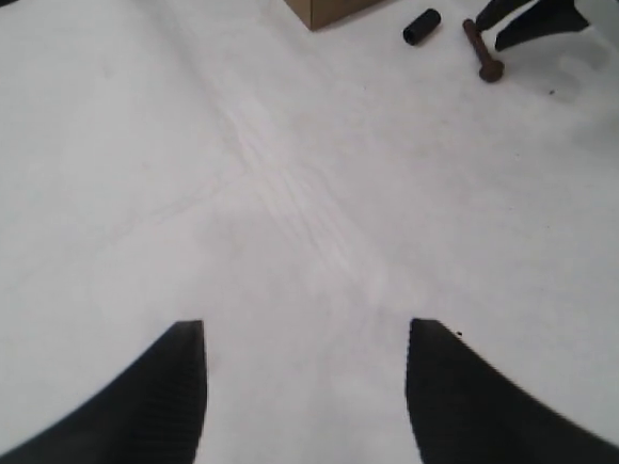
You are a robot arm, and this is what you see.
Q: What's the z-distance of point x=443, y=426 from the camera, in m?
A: 0.096 m, roughly.
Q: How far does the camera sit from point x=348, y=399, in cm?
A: Around 35.6 cm.
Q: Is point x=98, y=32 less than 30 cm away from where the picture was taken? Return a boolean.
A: False
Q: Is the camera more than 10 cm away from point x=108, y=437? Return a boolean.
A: False
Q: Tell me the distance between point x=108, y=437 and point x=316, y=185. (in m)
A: Somewhere around 0.362 m.
